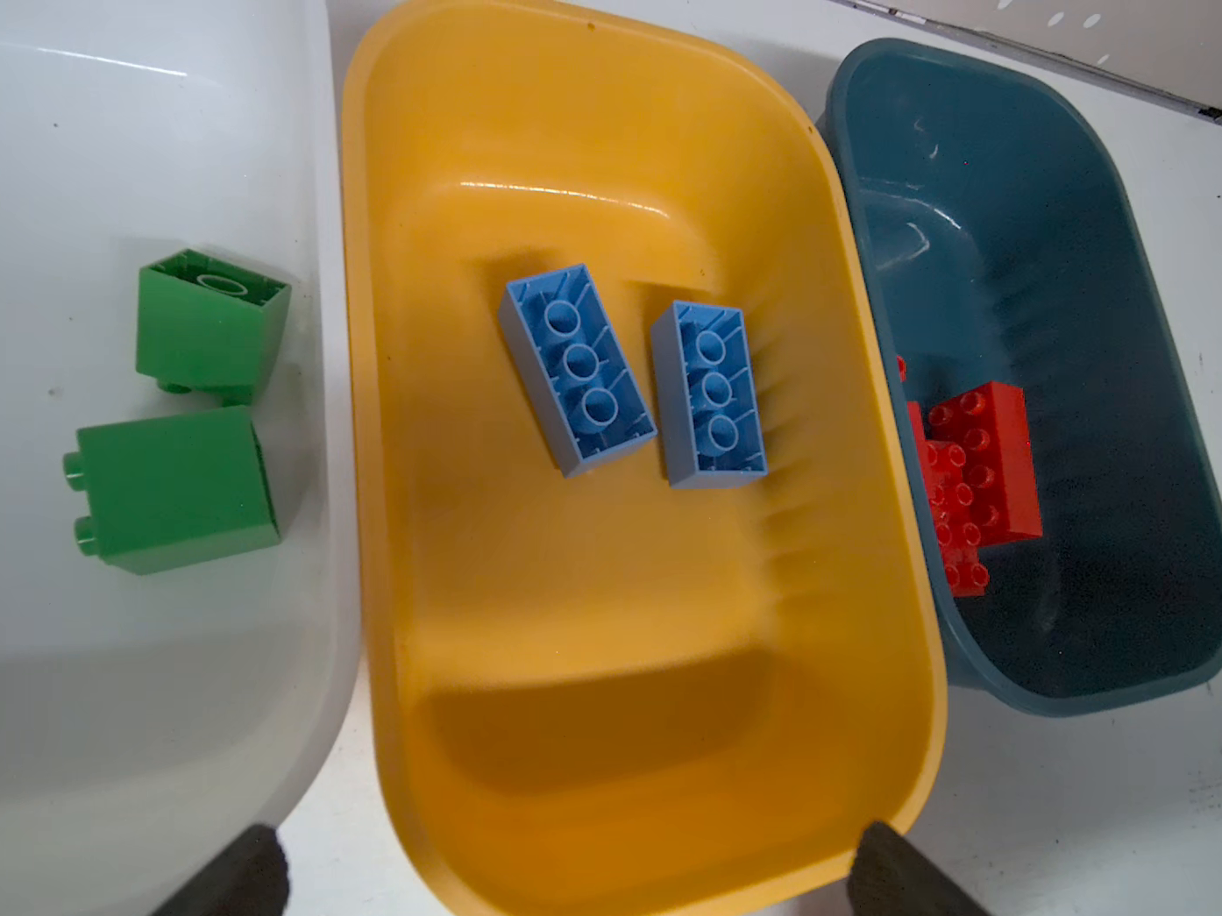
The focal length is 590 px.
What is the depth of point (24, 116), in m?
0.184
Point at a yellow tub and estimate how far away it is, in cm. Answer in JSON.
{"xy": [657, 666], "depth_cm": 21.5}
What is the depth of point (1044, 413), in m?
0.290
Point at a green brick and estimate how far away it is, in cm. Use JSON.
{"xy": [173, 484], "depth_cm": 15.0}
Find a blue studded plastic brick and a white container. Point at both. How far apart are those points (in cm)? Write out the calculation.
Blue studded plastic brick: at (564, 348), depth ≈ 21.1 cm
White container: at (15, 725), depth ≈ 15.6 cm
Offset across the image ≈ 18.0 cm
Depth offset = 21.1 - 15.6 = 5.5 cm
Distance = √(offset across the image² + depth offset²) = √(18.0² + 5.5²) = 18.8 cm
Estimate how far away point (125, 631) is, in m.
0.167
